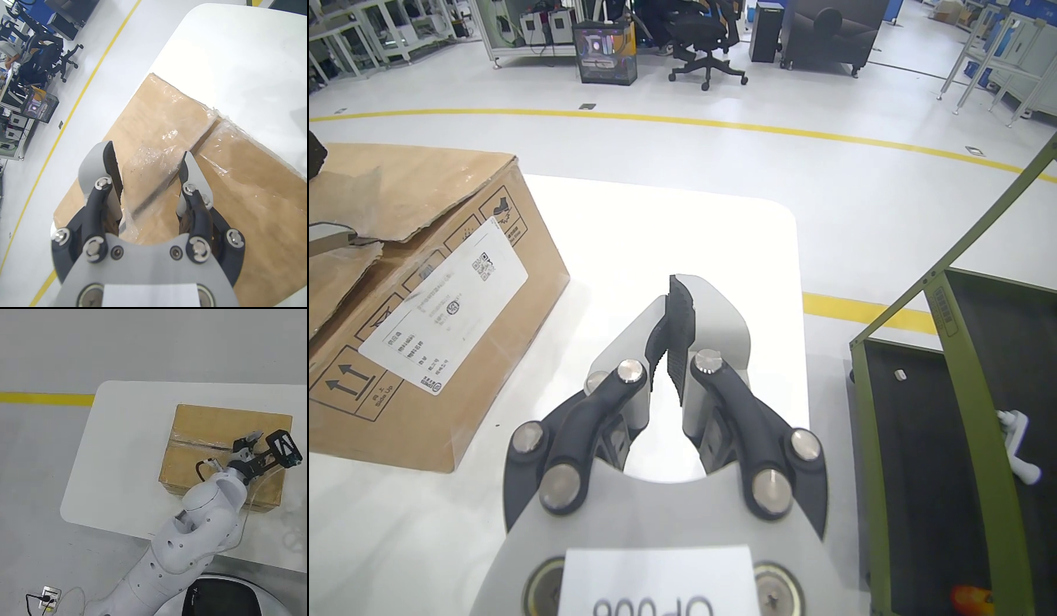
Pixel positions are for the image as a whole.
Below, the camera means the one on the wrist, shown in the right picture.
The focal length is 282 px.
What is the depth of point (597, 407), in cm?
7.5
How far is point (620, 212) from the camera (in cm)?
43.7
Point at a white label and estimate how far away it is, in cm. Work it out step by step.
Position in the image: (442, 303)
Opposite edges: (396, 374), (507, 240)
Size in pixels = √((507 − 396)² + (374 − 240)²) = 174 px
Real size ≈ 12.7 cm
Distance from the camera = focal length × real size ÷ size in pixels = 282 × 12.7 ÷ 174 = 20.6 cm
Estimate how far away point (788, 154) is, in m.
1.68
